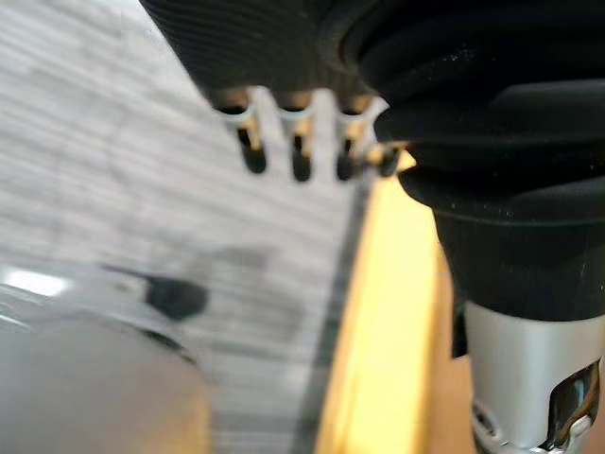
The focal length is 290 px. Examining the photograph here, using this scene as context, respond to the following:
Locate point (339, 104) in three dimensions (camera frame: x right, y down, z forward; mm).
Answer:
(11, -55, 121)

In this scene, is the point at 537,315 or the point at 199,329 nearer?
the point at 537,315

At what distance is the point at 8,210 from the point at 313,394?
639mm

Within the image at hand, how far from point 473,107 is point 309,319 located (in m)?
0.632

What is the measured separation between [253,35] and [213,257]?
53.6 centimetres

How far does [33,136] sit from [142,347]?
504 mm

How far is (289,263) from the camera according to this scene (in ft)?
2.113

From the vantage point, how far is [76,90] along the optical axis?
0.503 meters

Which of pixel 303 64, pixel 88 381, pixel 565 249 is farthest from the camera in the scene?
pixel 88 381

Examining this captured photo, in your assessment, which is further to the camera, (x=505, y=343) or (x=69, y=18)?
(x=69, y=18)

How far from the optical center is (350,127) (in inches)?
5.55

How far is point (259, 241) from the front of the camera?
2.029 ft

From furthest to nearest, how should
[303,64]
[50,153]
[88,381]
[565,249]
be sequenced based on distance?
[50,153], [88,381], [303,64], [565,249]

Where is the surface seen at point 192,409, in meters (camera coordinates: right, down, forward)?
(-0.077, 0.110, 0.182)

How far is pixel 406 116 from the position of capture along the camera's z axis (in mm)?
63

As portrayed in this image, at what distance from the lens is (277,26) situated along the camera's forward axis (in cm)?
7.0

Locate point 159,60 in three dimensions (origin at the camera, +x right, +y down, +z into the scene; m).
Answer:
(-0.314, -0.357, 0.582)

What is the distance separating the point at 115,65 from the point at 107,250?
0.351 metres

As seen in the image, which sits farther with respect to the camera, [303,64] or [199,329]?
[199,329]

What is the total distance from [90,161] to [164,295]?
267mm

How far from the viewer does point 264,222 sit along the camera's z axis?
0.630m

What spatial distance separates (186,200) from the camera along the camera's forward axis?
561 mm

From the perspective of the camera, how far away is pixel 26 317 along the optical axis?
0.171 m
